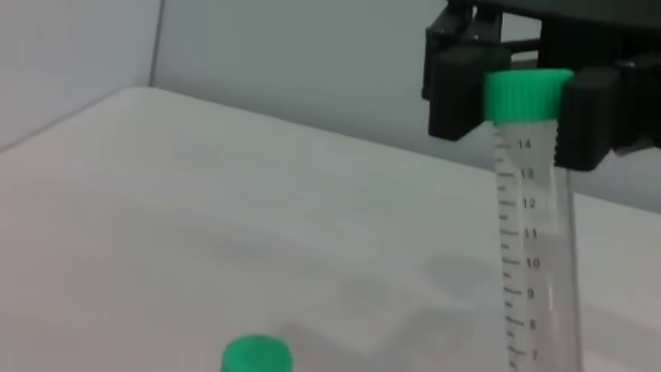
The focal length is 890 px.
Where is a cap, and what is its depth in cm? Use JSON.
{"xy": [258, 361], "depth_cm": 25.9}
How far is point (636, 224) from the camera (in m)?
0.746
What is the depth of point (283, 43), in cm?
81.1
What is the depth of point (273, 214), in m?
0.622
